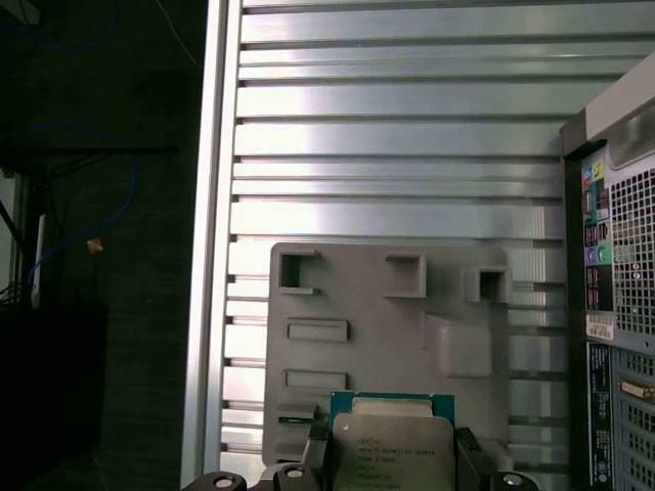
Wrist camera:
Prompt: Estimate the distance from the camera to the grey plastic tray @ (x=389, y=339).
Response: about 37.1 cm

Prompt: What depth would a depth sensor at the camera report for the cpu @ (x=391, y=450)?
Response: about 14.6 cm

Prompt: Report the depth value at pixel (x=126, y=136).
Response: about 134.4 cm

Prompt: Is pixel (x=96, y=101) farther from the camera than pixel (x=516, y=273)? Yes or no?
Response: yes

Prompt: How far is pixel (x=144, y=386) from me, looking through this camera?
Response: about 127.7 cm

Prompt: How far away from the viewer does pixel (x=556, y=256) sit?
Response: about 37.1 cm

Prompt: What is the distance between the camera and pixel (x=373, y=277)?
Response: about 37.9 cm

Prompt: Give the depth of pixel (x=563, y=459) relative to the camera.
Response: about 35.9 cm

